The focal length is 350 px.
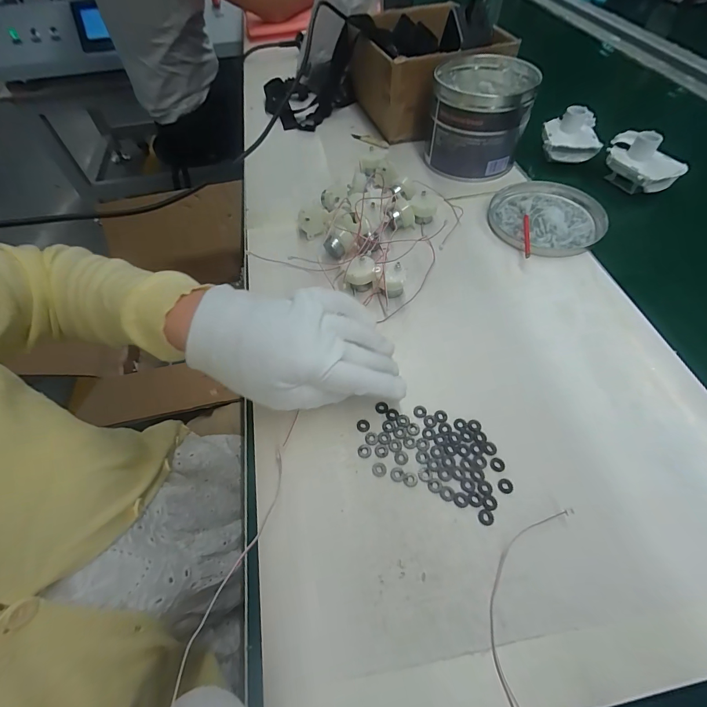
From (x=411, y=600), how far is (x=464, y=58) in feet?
1.979

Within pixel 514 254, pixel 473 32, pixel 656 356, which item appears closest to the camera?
pixel 656 356

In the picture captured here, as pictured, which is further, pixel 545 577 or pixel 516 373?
pixel 516 373

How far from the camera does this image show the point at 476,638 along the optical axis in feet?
0.691

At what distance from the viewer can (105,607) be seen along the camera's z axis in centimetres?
20.5

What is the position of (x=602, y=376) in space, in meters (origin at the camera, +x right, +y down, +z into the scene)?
(0.220, 0.020, 0.307)

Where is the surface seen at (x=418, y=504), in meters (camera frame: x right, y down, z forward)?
(0.047, 0.110, 0.254)

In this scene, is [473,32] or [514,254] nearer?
[514,254]

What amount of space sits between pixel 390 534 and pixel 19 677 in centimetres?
19.9

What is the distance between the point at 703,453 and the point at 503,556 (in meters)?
0.176

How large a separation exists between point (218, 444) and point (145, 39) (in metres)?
0.978

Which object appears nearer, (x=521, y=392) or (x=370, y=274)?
(x=521, y=392)

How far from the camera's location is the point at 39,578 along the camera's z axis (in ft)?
0.590

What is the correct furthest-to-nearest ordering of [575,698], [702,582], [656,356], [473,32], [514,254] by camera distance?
[473,32]
[514,254]
[656,356]
[702,582]
[575,698]

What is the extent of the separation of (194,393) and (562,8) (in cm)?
124.8

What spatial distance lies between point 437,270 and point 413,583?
292mm

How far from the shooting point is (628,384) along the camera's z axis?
0.985ft

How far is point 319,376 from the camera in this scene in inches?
9.60

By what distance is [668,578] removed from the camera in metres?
0.223

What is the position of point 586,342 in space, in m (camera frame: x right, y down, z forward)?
(0.217, -0.010, 0.325)

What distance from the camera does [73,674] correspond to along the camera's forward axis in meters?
0.180

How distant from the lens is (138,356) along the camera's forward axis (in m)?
0.729

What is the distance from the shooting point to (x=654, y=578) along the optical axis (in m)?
0.224
